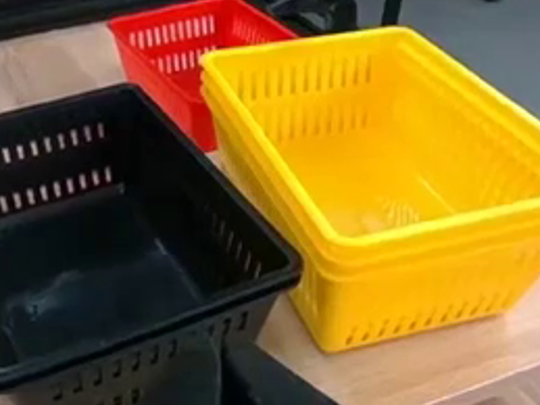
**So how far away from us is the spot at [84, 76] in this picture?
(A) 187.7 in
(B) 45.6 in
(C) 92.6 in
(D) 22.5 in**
D

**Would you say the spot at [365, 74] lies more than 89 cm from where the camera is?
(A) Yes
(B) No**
B

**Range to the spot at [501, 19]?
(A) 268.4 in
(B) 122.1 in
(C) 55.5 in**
B

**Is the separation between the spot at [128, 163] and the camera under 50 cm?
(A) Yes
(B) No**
A

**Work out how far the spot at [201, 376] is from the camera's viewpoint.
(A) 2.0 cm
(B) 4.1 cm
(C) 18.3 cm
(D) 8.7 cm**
D

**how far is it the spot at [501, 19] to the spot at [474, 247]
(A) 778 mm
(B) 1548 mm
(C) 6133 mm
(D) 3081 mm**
D

